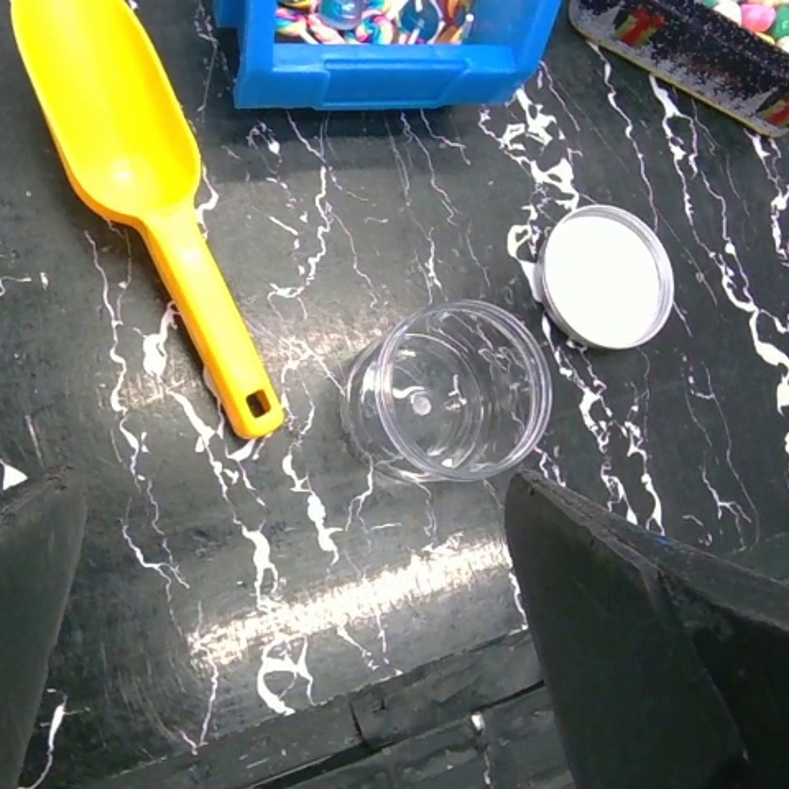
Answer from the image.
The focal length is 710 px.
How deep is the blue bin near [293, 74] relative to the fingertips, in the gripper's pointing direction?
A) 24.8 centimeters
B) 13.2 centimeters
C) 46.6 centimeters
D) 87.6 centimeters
A
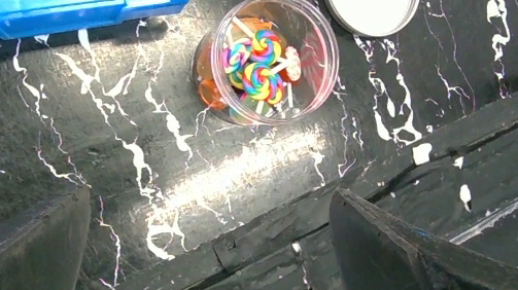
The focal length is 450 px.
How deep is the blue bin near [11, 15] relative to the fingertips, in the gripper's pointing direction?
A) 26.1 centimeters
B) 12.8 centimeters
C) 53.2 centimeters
B
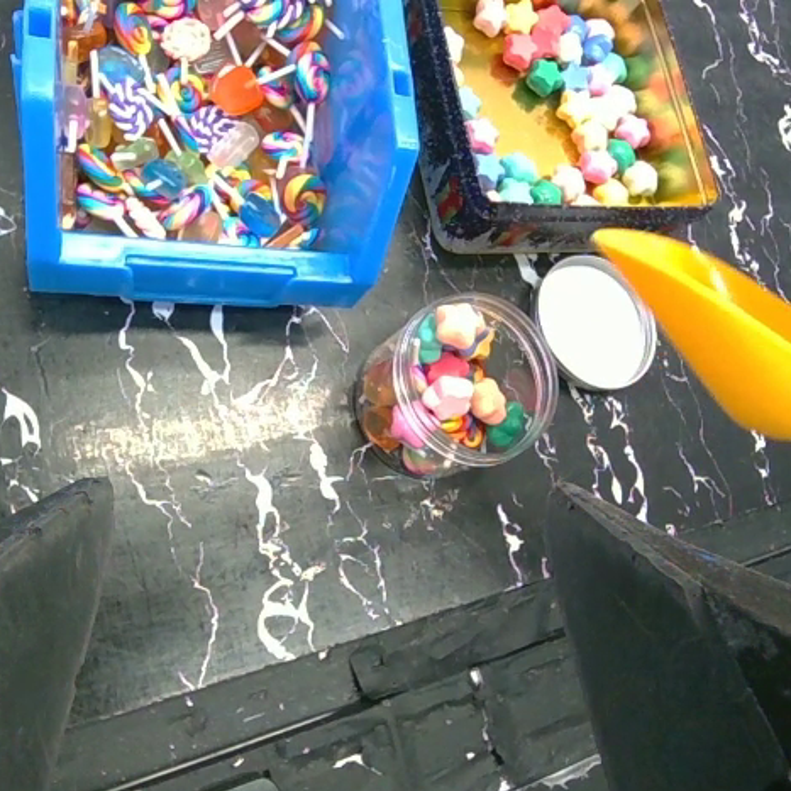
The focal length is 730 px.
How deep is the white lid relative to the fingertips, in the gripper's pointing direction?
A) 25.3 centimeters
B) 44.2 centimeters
A
